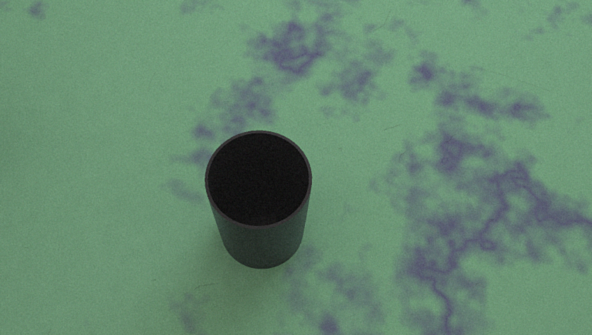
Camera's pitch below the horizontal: 66 degrees
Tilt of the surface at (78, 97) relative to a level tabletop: 0 degrees
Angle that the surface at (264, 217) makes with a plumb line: 90 degrees
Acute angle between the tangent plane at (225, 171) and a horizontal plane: 89 degrees
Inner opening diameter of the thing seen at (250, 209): 0.047 meters
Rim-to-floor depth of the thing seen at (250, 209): 0.071 meters
